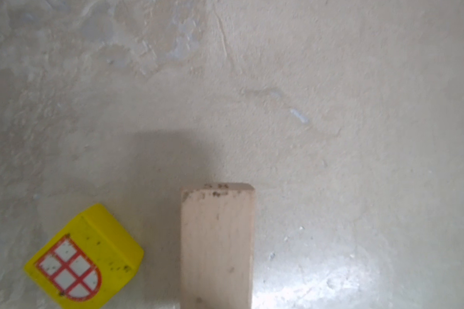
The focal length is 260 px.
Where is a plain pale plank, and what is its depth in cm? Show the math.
Position in the image: (218, 206)
Opposite edges: (180, 295), (251, 296)
Size in pixels = √((251 − 180)² + (296 − 295)²) = 71 px
Physical size ≈ 2.3 cm
Depth = focal length × physical size / size in pixels = 260 × 2.3 / 71 = 8.4 cm
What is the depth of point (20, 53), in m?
0.101
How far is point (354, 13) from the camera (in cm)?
11.2
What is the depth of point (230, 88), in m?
0.110
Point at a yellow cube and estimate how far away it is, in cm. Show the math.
Position in the image: (82, 268)
Opposite edges: (58, 232), (115, 293)
Size in pixels = √((115 − 58)² + (293 − 232)²) = 83 px
Physical size ≈ 2.9 cm
Depth = focal length × physical size / size in pixels = 260 × 2.9 / 83 = 9.1 cm
